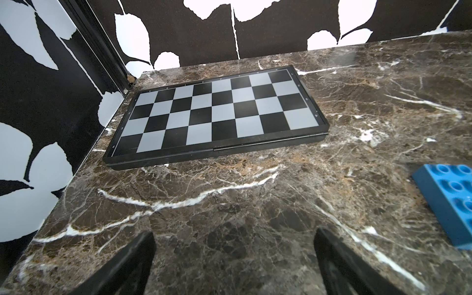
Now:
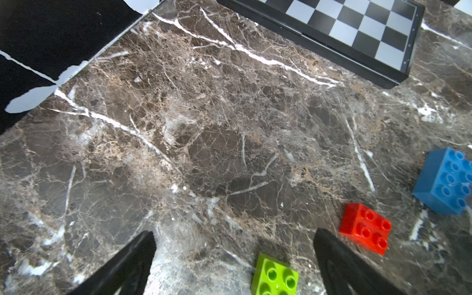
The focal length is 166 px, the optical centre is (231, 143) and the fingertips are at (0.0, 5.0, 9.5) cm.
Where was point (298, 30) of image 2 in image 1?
[208, 149]
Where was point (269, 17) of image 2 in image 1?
[174, 155]
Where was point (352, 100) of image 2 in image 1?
[303, 177]
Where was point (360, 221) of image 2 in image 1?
out of view
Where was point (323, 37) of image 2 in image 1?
[234, 141]
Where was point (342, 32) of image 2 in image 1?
[247, 125]
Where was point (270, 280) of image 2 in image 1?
out of view
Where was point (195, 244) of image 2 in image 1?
out of view
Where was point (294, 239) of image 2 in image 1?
out of view
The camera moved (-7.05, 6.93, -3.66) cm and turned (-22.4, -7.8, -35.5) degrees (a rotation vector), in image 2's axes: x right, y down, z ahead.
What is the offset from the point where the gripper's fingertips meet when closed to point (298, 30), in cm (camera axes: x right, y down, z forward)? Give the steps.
Same point in image 1: (208, 149)
Lens distortion: small
Without the rotation = (208, 149) rotated by (22.4, 7.8, 35.5) degrees = (250, 77)
Disparity in x = 250 − 298 = -48 px
Pixels from centre = 250 − 231 = 19 px
Depth = (focal length × move right − pixels from centre × move ahead) ÷ disparity = (166 × (-7.05) − 19 × (-3.66)) ÷ (-48) = (-1170.3 − (-69.54)) ÷ (-48) = -1100.76 ÷ (-48) = 22.9 cm
Right of the camera ≈ 9.2 cm
Down from the camera ≈ -14.6 cm
From the fingertips = (right, down, depth) − fingertips = (9.2, -14.6, 22.9) − (0.0, 5.0, 9.5) = (9.2, -19.6, 13.4) cm
Between the fingers? no
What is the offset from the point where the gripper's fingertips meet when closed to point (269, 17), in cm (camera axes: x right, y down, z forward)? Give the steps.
Same point in image 1: (174, 155)
Lens distortion: small
Without the rotation = (174, 155) rotated by (22.4, 7.8, 35.5) degrees = (218, 62)
Disparity in x = 218 − 269 = -51 px
Pixels from centre = 218 − 231 = -13 px
Depth = (focal length × move right − pixels from centre × move ahead) ÷ disparity = (166 × (-7.05) − (-13) × (-3.66)) ÷ (-51) = (-1170.3 − 47.58) ÷ (-51) = -1217.88 ÷ (-51) = 23.9 cm
Right of the camera ≈ 5.5 cm
Down from the camera ≈ -17.0 cm
From the fingertips = (right, down, depth) − fingertips = (5.5, -17.0, 23.9) − (0.0, 5.0, 9.5) = (5.5, -22.0, 14.4) cm
Between the fingers? no
